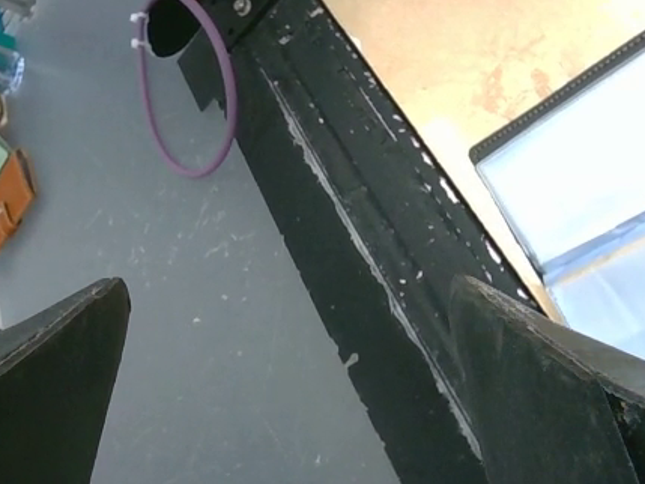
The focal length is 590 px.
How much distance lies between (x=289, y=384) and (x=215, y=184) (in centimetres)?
16.1

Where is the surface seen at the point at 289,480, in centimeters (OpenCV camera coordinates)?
(-2.1, 14.6, 36.7)

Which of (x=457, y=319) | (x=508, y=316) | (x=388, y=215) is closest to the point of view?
(x=508, y=316)

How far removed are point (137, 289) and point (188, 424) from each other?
0.124m

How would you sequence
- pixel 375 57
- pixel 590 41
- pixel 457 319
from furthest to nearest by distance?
pixel 375 57 > pixel 590 41 > pixel 457 319

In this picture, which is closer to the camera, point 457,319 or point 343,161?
point 457,319

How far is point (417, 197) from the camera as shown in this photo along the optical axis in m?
0.338

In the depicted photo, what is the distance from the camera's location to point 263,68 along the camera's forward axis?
0.426 meters

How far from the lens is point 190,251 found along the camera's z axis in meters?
0.451

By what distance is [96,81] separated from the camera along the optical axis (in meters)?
0.576

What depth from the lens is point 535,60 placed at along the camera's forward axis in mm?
306

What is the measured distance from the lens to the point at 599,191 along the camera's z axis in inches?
10.60

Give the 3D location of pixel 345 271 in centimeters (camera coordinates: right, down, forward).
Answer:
(1.3, 1.7, 35.9)

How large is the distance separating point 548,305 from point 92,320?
9.02 inches

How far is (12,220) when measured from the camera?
2.074 feet

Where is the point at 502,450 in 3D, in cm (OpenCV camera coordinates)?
(3.4, 4.0, 11.6)

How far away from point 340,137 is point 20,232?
0.443m

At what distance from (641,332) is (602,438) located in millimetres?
200

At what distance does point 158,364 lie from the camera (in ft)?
1.505

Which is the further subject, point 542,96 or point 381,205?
point 381,205

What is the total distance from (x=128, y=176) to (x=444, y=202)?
30.9 centimetres

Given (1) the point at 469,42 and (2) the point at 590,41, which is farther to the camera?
(1) the point at 469,42

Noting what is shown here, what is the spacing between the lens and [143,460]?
17.97 inches
